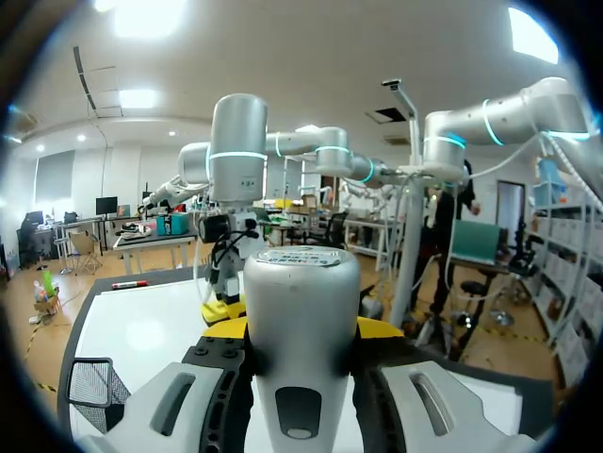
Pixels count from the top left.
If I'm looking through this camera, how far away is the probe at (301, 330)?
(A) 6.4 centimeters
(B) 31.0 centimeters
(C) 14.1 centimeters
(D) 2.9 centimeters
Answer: A
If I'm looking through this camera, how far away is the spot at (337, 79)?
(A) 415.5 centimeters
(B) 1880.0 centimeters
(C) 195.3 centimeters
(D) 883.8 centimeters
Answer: C
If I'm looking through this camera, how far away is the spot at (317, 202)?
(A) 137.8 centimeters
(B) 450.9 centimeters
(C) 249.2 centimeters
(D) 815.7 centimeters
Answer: B
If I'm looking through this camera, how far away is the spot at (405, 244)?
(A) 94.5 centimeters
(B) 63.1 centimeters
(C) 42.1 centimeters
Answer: A
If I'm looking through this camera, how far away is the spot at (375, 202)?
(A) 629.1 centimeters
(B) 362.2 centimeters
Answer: B
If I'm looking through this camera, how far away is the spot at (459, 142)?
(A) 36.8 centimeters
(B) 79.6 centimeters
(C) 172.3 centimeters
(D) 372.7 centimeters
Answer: A
